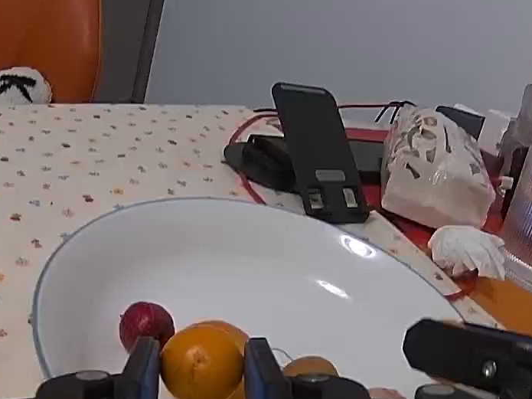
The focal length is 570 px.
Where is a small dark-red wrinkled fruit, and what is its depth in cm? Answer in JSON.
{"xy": [144, 318], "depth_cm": 24.0}
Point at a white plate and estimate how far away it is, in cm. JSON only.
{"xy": [297, 283], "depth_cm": 31.0}
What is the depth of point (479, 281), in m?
0.398
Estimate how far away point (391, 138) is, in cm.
50.6
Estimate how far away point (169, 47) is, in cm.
174.6
